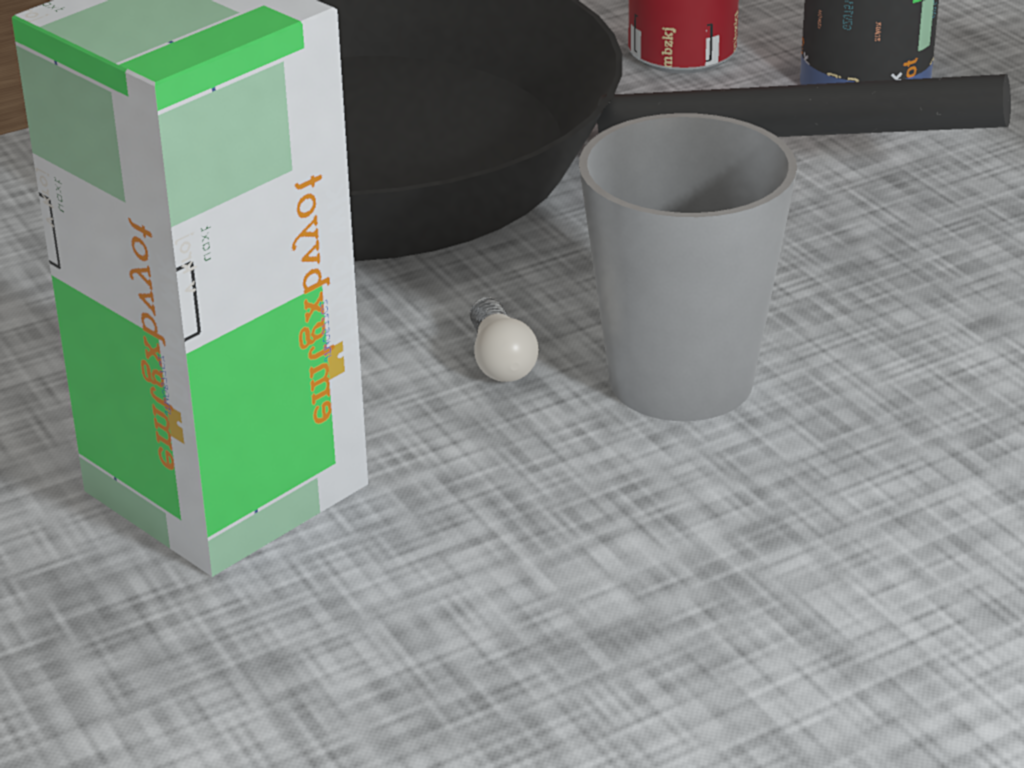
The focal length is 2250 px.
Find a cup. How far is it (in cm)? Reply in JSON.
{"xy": [685, 265], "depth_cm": 79.4}
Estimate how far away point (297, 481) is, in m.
0.782
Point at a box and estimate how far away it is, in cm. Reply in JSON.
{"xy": [200, 260], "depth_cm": 70.7}
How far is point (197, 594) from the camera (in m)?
0.763
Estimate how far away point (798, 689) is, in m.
0.718
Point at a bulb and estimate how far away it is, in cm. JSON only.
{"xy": [502, 342], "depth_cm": 85.1}
